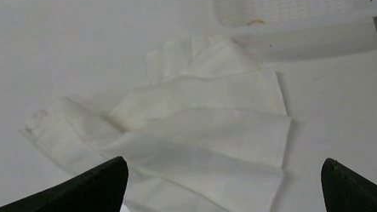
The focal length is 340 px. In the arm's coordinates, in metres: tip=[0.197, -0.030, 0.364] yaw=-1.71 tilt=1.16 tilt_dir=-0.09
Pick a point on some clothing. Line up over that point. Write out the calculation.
Clothing: at (196, 158)
Spot straight below the gripper: (262, 202)
Offset right in the image ≈ -0.090 m
Offset up in the image ≈ 0.057 m
Image right, in the arm's axes = (cos(yaw), sin(yaw)) = (cos(-1.71), sin(-1.71)) = (-0.139, -0.990)
Image up, in the arm's axes = (-sin(yaw), cos(yaw)) = (0.990, -0.139)
Move = offset right * image right + offset up * image up = -0.090 * (-0.139, -0.990) + 0.057 * (0.990, -0.139) = (0.069, 0.081) m
Goal = tip + move = (0.197, -0.030) + (0.069, 0.081) = (0.266, 0.051) m
Length of the move = sqrt(0.069^2 + 0.081^2) = 0.106 m
Lined up before moving (within 0.02 m)? 0.106 >= 0.02, so no
